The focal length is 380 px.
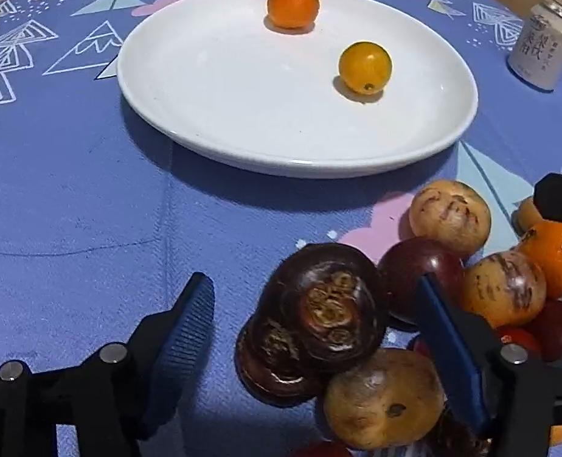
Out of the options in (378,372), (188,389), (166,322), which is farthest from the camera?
(188,389)

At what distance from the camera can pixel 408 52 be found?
285 millimetres

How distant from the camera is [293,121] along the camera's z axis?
0.231 m

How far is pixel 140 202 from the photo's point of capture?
194 millimetres

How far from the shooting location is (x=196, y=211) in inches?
7.64

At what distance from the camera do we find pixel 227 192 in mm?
203

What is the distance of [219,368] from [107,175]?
0.419 ft

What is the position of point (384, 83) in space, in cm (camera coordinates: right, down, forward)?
(7.0, -9.7, 23.2)

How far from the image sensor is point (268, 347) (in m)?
0.123

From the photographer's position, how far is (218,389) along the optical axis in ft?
0.474

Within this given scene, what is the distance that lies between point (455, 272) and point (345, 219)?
0.070m

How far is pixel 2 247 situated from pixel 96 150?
0.284 feet

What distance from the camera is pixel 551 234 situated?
0.499ft

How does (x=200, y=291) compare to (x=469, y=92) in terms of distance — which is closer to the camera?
(x=200, y=291)

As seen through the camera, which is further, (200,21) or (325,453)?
(200,21)

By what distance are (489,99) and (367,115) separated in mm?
144

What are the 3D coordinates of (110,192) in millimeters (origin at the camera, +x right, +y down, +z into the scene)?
(-97, -18, 196)

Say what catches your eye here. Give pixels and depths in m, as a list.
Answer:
- white plate [221,126]: 0.222 m
- blue-clothed bench [33,223]: 0.179 m
